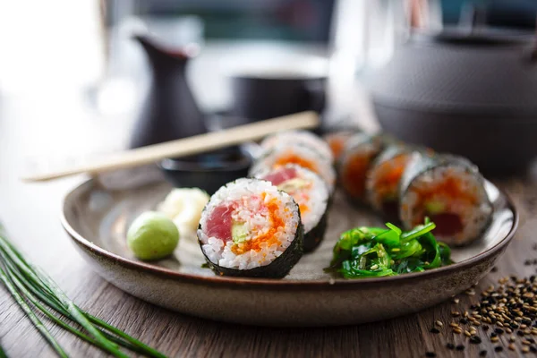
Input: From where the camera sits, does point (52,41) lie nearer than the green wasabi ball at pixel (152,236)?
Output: No.
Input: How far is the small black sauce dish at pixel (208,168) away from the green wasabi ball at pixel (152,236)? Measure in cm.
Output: ~9.6 cm.
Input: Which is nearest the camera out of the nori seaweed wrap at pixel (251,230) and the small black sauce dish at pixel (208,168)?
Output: The nori seaweed wrap.
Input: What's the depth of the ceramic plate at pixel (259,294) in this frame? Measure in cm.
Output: ~35.5 cm.
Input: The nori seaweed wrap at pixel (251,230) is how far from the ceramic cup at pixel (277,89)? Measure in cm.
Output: ~26.5 cm.
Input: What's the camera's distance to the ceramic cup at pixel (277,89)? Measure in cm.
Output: ~64.1 cm.
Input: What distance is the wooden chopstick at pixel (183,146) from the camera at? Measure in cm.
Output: ~53.4 cm.
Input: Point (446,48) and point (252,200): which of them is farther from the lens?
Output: Point (446,48).
